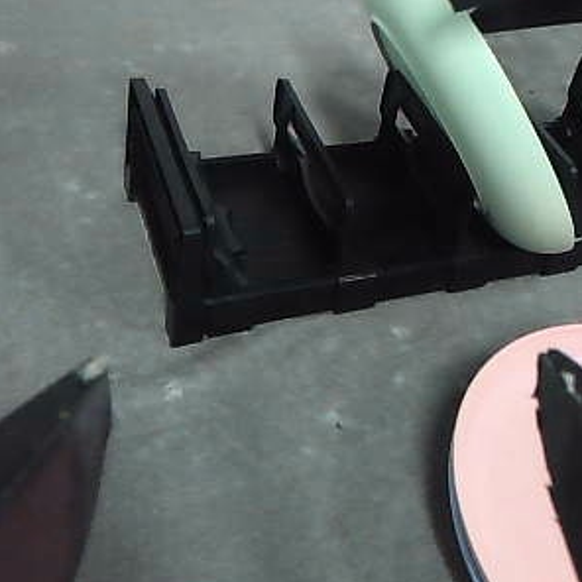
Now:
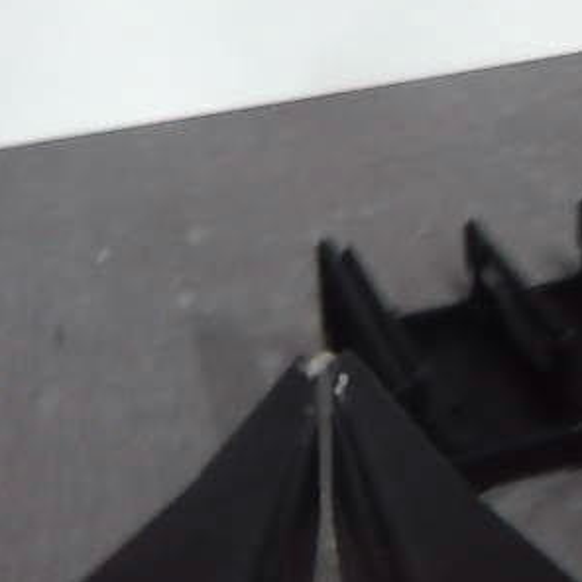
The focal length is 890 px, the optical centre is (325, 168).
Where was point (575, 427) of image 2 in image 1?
[342, 279]
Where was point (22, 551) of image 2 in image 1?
out of view
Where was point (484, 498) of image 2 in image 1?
[251, 335]
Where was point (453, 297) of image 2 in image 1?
[255, 147]
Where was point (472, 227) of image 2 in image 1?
[283, 84]
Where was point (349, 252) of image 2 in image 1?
[161, 93]
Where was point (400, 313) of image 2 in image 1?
[203, 155]
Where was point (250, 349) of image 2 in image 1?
[49, 172]
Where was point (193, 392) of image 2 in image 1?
out of view
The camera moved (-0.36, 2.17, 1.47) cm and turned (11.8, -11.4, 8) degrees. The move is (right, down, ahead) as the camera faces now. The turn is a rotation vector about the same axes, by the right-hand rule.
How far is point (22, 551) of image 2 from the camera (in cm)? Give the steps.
Match in image 1: out of view, so can't triangulate
Depth by eye ≈ 39.7 cm
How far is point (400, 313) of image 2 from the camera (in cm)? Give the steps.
Match in image 1: (203, 155)
Lens distortion: small
Without the rotation = (203, 155) rotated by (-11.8, 11.4, -8) degrees = (393, 345)
Shift in y = 345 - 313 = 32 px
Pixels from centre = 345 - 168 = 177 px
Depth = (focal length · move down - pixels from centre · move ahead) / shift = (890 · 2.17 - 177 · 1.47) / 32 = (1931.3 - 260.19) / 32 = 1671.11 / 32 = 52.2 cm
